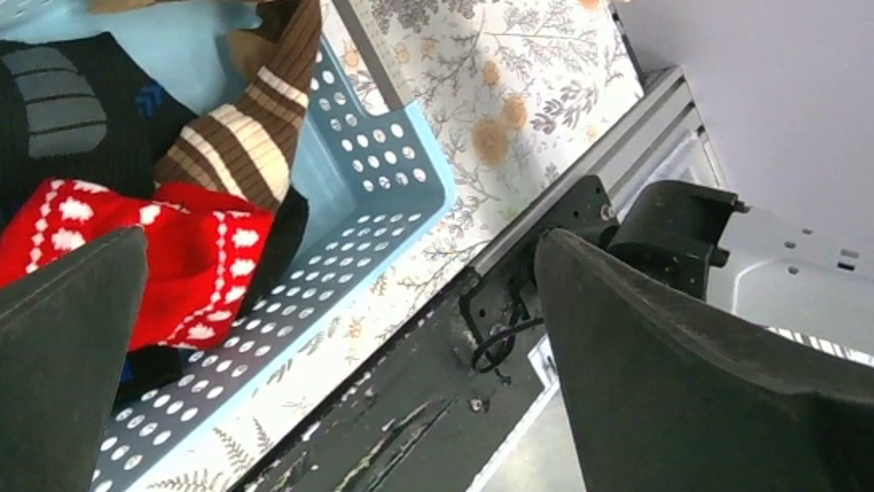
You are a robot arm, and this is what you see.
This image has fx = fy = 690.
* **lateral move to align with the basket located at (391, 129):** right by 0.024 metres
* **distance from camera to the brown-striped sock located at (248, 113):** 0.381 metres
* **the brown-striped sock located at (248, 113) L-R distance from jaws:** left by 0.055 metres
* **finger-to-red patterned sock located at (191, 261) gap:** 0.175 metres
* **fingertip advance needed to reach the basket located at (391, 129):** 0.187 metres
